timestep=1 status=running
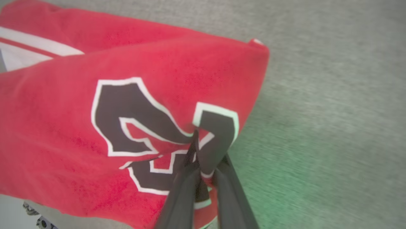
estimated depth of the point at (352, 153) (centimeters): 9.1
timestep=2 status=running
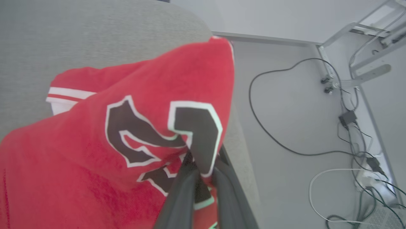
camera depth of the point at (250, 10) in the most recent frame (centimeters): 62.6
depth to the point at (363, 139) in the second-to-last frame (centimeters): 9.0
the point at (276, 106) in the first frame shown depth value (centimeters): 9.8
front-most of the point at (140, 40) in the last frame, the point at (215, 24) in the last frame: point at (140, 40) in the last frame
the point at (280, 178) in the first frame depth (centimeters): 9.9
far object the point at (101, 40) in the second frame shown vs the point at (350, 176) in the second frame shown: point at (350, 176) in the second frame shown
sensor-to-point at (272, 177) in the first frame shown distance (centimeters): 10.0
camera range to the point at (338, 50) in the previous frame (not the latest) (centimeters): 9.2
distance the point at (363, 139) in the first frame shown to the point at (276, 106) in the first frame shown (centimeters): 5.4
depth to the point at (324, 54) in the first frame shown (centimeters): 9.3
